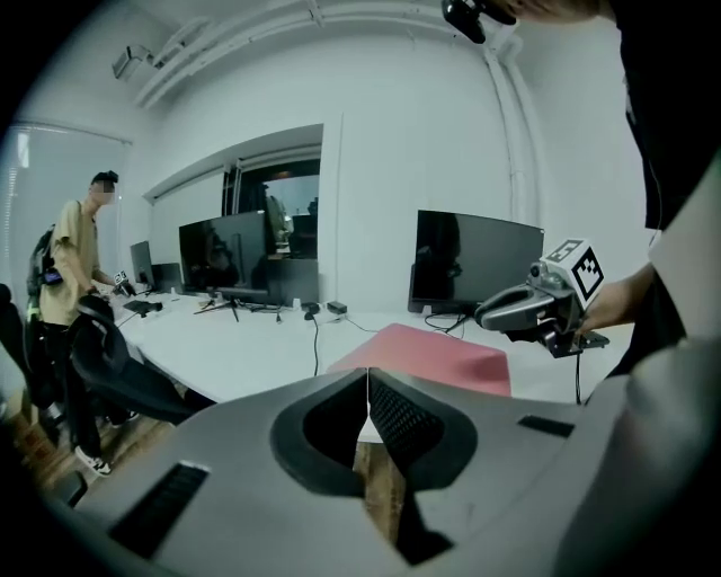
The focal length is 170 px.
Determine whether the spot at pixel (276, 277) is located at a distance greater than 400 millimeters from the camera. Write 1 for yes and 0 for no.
1
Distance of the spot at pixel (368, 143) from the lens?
Roughly 765 millimeters from the viewpoint.
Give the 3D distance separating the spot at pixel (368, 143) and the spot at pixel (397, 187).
It's about 301 millimeters.
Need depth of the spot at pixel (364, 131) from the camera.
About 751 millimeters.
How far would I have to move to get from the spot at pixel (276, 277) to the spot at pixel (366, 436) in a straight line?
It comes to 804 millimeters.
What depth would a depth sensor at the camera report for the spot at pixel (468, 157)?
The depth is 738 millimeters.
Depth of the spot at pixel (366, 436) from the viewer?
246 millimeters or so.
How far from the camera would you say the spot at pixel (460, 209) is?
Roughly 804 millimeters from the viewpoint.
